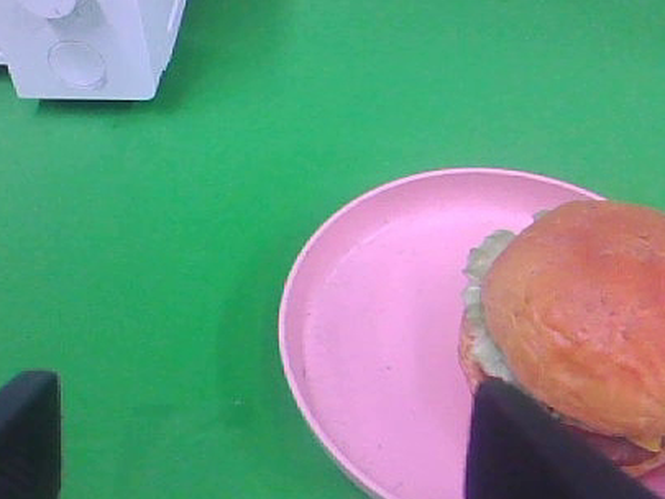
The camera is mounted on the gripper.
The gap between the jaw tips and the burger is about 226 mm.
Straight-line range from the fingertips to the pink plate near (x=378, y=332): 298 mm.
